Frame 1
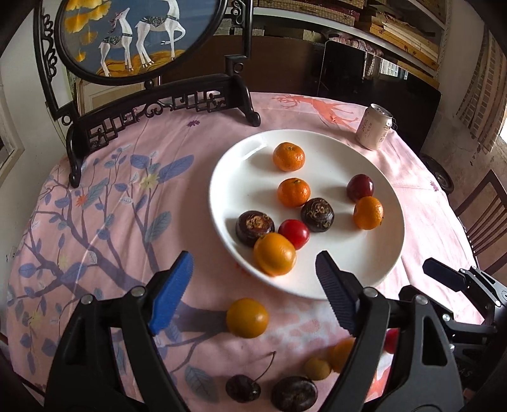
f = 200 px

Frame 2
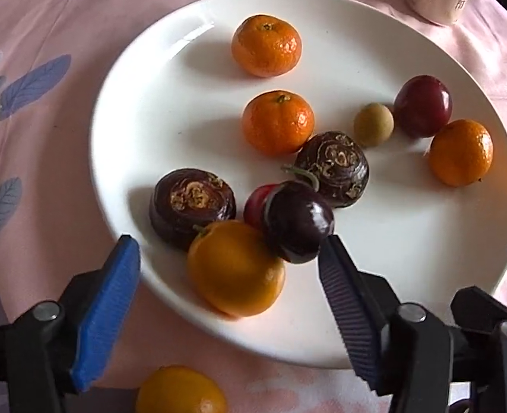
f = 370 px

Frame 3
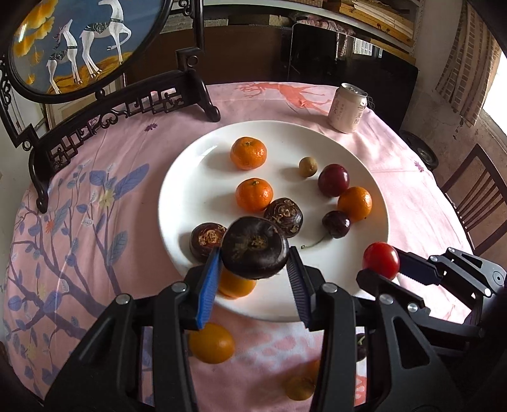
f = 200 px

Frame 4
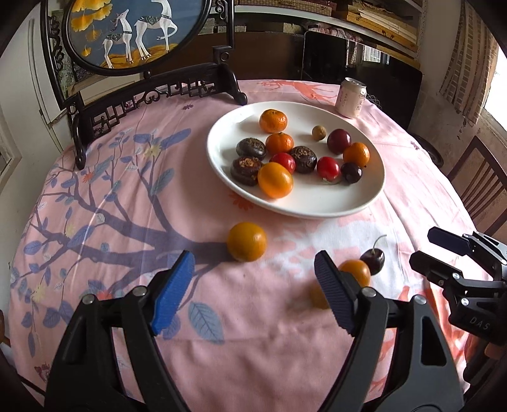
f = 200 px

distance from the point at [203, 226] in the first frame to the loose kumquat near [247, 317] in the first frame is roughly 11 cm
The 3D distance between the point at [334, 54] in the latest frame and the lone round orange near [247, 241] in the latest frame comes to 275 cm.
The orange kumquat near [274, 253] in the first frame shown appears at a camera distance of 16 cm.
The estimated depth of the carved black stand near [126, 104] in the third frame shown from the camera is 26 cm.
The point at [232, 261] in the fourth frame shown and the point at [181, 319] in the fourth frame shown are 7 cm apart.
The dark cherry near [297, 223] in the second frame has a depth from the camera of 13 cm.
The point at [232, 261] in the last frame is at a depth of 18 cm.
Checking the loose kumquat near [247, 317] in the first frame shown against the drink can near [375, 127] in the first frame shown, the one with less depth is the loose kumquat.
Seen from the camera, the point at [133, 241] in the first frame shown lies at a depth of 19 cm.
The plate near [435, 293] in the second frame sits 17 cm from the camera.
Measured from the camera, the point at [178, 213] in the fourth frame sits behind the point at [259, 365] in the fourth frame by 9 cm.
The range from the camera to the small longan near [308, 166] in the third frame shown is 23 cm.
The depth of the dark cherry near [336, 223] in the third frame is 18 cm.
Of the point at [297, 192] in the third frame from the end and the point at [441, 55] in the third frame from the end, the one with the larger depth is the point at [441, 55] in the third frame from the end.
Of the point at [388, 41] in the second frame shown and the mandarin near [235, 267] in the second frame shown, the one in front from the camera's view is the mandarin near [235, 267] in the second frame shown.
